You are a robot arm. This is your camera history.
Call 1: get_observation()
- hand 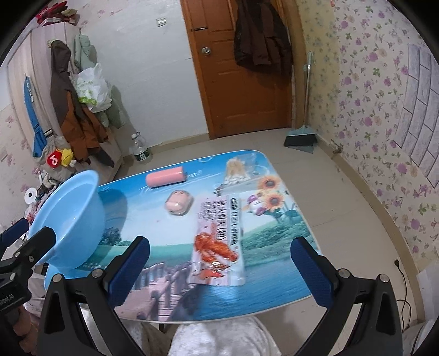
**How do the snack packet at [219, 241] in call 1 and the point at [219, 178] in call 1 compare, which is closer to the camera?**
The snack packet at [219, 241] in call 1.

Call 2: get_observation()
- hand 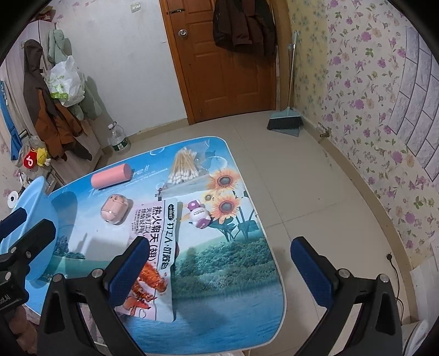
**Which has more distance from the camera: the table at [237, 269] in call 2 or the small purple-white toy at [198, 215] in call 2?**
The small purple-white toy.

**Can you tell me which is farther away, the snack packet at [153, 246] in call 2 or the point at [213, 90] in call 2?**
The point at [213, 90] in call 2.

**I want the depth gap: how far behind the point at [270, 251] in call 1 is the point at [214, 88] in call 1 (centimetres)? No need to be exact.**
110 centimetres.

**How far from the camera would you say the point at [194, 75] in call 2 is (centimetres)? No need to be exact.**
118 centimetres.

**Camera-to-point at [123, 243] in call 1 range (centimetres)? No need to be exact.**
26 centimetres.

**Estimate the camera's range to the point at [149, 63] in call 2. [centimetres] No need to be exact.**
101 centimetres.

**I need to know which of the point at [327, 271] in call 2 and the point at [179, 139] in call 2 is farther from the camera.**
The point at [179, 139] in call 2.

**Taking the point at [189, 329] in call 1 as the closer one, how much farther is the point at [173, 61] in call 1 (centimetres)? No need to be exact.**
95 centimetres.

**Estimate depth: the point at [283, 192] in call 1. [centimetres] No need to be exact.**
29 centimetres.

